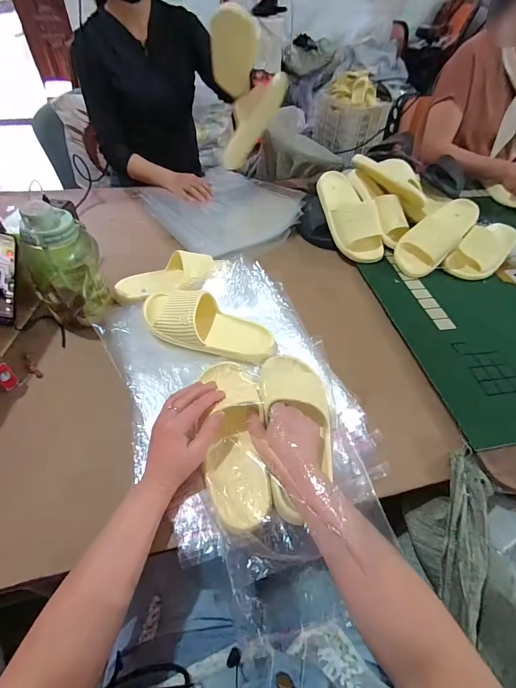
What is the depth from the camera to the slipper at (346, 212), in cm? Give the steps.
Opposite edges: (337, 171), (367, 263)
Real span across the view: about 23.0 cm
Apparent span = sqrt((367 - 337)^2 + (263 - 171)^2) = 97 px
Focal length: about 340 px
Depth = focal length * real span / apparent span = 340 * 23.0 / 97 = 80.6 cm
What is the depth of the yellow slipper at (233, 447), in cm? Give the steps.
Opposite edges: (221, 362), (244, 533)
Real span across the view: about 24.1 cm
Apparent span = sqrt((244 - 221)^2 + (533 - 362)^2) = 173 px
Depth = focal length * real span / apparent span = 340 * 24.1 / 173 = 47.4 cm
